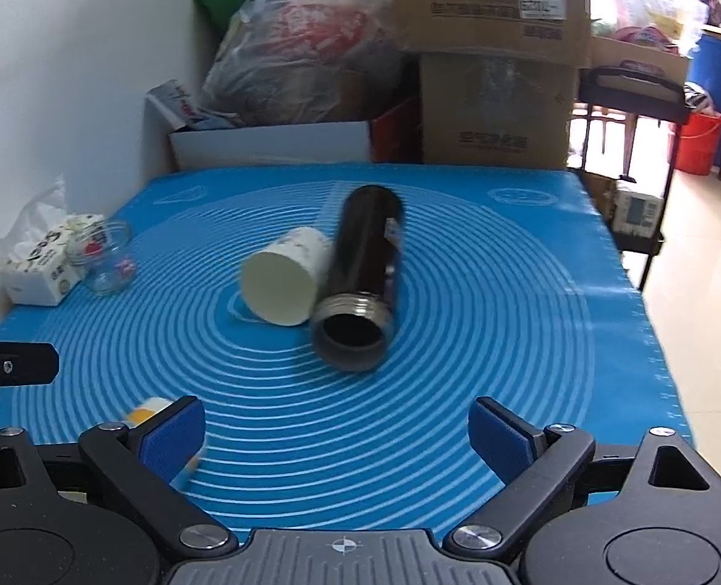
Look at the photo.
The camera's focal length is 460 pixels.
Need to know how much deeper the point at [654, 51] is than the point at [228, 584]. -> ~0.494 meters
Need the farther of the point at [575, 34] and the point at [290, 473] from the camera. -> the point at [575, 34]
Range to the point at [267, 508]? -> ~0.247 meters
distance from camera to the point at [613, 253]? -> ~0.438 meters
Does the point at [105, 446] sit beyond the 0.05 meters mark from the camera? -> yes
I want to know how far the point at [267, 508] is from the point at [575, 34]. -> ~0.592 meters
